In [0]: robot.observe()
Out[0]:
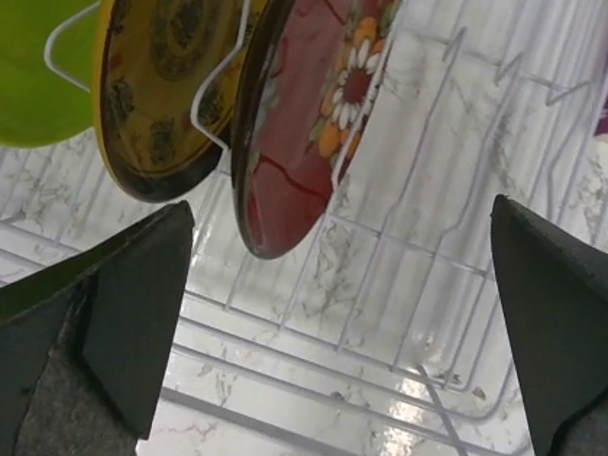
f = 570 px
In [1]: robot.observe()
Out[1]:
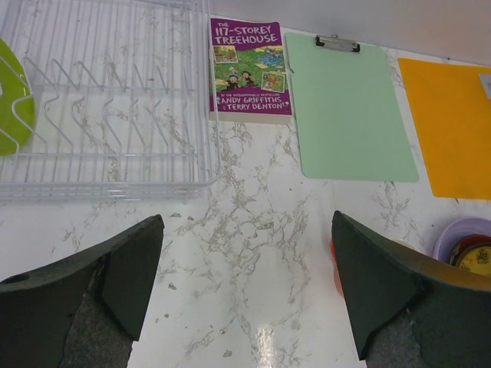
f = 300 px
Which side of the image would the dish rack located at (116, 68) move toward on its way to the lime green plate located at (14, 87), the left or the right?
left
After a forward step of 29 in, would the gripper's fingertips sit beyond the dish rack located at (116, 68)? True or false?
True
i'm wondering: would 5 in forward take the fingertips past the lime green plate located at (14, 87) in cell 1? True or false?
False
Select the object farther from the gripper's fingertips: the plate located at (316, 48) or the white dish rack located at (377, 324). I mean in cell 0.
white dish rack
